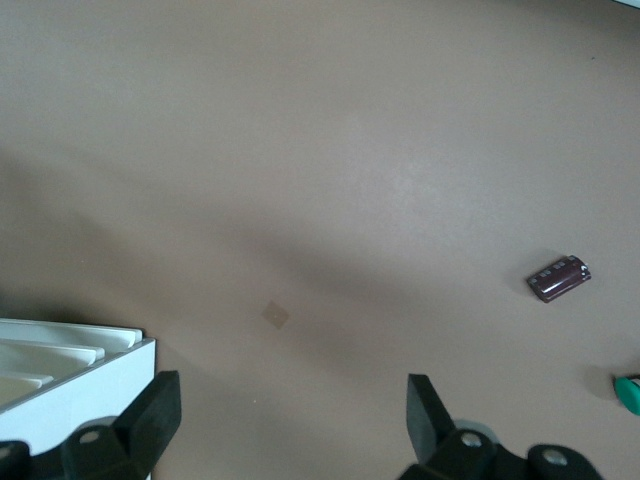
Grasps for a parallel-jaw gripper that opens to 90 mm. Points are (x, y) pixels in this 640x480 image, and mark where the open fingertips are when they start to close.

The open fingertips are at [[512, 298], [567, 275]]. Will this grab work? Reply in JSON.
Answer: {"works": false, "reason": "finger_hits_object"}

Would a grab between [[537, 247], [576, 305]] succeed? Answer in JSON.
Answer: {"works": true}

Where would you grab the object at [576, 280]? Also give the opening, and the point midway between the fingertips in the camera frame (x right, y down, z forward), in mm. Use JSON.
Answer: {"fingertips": [[541, 258], [568, 297]], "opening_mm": 51, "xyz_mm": [251, 39, 414]}

